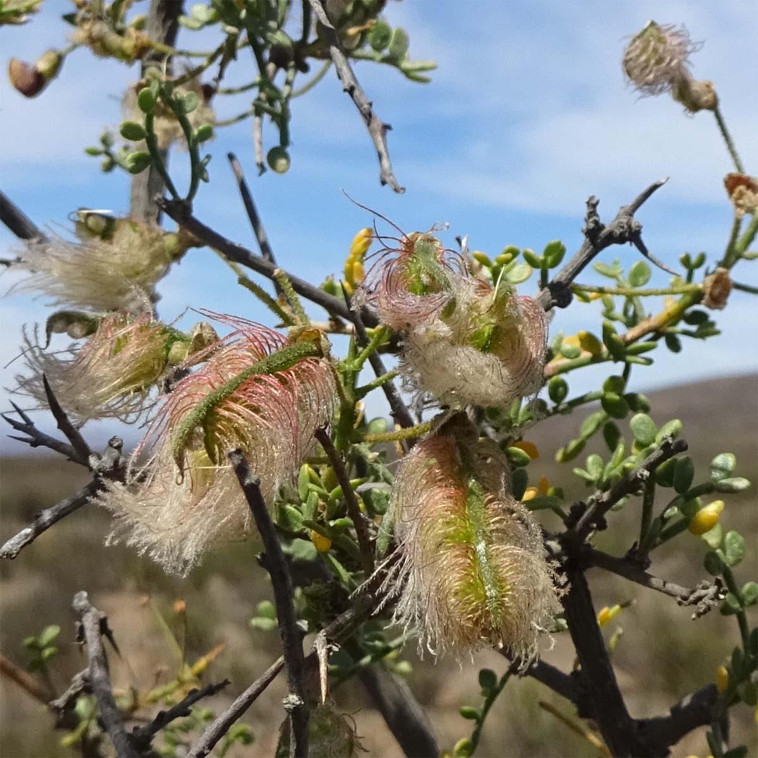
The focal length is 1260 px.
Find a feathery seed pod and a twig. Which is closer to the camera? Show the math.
Feathery seed pod: at (215, 423), depth ≈ 11.8 cm
Twig: at (257, 261), depth ≈ 15.5 cm
Compare the depths: 11.8 < 15.5
Closer: feathery seed pod
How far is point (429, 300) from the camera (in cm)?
12.4
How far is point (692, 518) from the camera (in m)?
0.15
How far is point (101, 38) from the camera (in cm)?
19.6
